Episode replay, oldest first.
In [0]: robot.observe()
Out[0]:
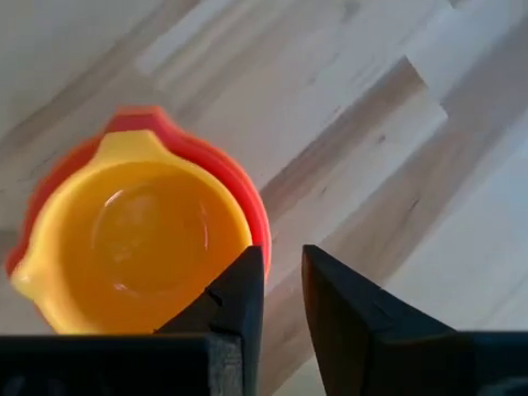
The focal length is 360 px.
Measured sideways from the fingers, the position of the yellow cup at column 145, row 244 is 0.055 m to the left.
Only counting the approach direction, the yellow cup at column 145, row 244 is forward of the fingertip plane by 0.036 m.
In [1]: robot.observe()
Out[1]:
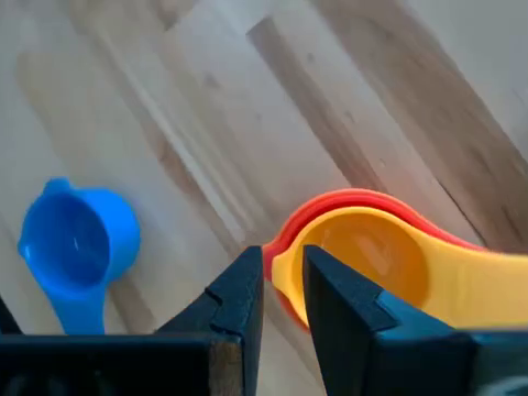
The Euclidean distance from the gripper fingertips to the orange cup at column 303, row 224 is 0.077 m.
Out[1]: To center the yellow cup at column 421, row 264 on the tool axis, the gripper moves 0.070 m to the right and 0.033 m down.
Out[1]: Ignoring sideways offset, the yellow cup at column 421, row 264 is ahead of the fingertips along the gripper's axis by 0.052 m.
